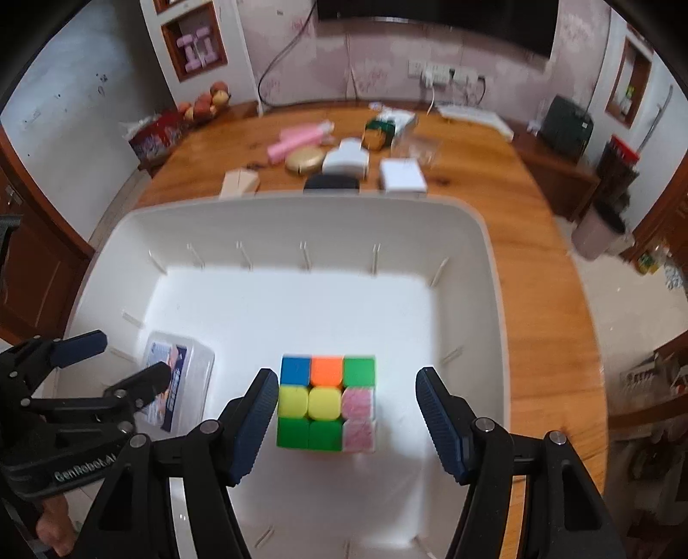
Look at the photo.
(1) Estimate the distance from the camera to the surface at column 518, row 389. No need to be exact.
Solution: 0.18 m
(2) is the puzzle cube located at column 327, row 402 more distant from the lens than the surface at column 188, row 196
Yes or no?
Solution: no
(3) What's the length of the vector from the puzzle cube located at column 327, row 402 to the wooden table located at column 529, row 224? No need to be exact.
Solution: 0.31 m
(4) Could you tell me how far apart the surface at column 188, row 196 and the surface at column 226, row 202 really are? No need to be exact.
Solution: 0.20 m
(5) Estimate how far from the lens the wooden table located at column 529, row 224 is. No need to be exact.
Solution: 0.26 m
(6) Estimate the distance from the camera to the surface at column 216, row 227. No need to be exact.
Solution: 0.21 m
